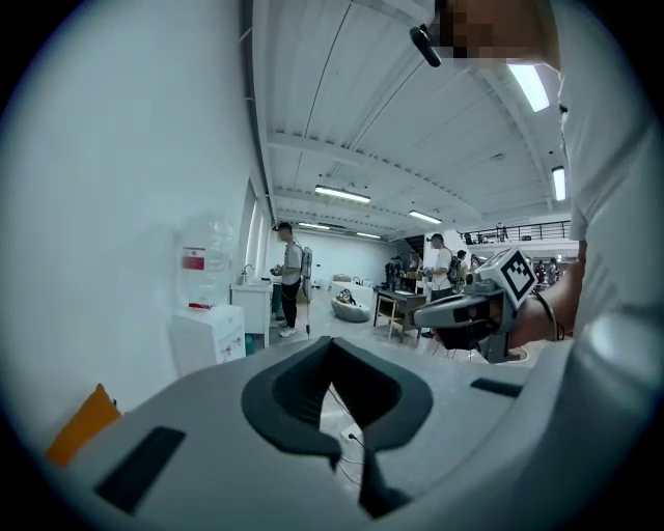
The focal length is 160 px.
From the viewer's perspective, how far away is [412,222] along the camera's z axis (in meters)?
4.490

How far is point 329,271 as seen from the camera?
4.827m

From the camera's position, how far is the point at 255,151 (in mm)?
2075

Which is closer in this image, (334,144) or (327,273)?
(334,144)

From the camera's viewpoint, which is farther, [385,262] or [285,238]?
[385,262]

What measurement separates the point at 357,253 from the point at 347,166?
287.6 centimetres

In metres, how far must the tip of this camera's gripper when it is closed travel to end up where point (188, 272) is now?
0.858

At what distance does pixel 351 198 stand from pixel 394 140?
4.936 feet

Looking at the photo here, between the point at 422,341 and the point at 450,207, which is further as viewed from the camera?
the point at 450,207

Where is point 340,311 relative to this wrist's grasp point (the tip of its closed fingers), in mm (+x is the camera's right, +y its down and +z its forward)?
(222, 1101, 3164)

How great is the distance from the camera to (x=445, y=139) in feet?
4.915

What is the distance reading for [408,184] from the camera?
2.682 metres

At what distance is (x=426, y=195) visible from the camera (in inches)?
122.78

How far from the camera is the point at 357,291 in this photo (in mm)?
3824

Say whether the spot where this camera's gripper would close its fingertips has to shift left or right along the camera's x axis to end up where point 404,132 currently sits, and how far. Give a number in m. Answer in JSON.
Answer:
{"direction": "right", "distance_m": 0.966}

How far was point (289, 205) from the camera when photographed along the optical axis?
4447 millimetres

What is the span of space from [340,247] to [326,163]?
2737 mm

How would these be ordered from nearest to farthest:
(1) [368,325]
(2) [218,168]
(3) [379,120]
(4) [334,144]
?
(2) [218,168] < (3) [379,120] < (4) [334,144] < (1) [368,325]

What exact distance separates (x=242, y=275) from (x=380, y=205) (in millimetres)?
3869

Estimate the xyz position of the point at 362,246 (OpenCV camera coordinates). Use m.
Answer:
(1.050, -0.406, 4.971)

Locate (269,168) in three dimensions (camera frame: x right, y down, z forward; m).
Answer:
(-1.095, -1.625, 2.463)

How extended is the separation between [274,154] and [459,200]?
4.067m

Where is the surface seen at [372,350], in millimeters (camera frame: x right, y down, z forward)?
(27, 57, 87)

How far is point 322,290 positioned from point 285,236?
2909 millimetres

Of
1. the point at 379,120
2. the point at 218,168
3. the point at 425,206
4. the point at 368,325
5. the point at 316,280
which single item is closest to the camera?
the point at 218,168

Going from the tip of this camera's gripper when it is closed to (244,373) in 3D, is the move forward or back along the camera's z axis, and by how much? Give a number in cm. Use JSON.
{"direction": "back", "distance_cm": 5.1}

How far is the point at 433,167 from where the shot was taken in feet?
7.119
